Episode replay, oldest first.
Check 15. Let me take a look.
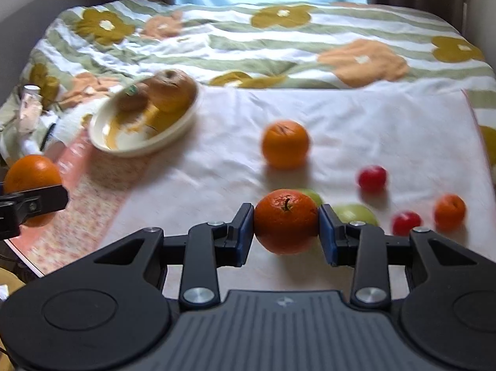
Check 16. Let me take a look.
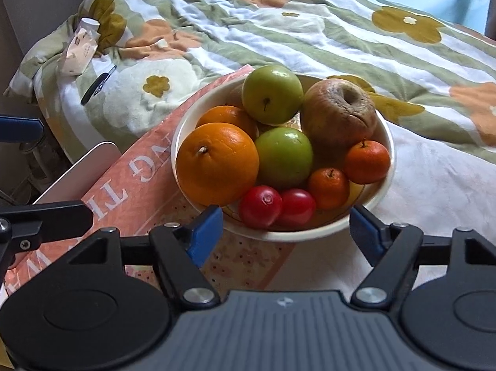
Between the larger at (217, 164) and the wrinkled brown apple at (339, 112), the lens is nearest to the larger.
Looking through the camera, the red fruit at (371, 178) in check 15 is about 12.3 inches away.
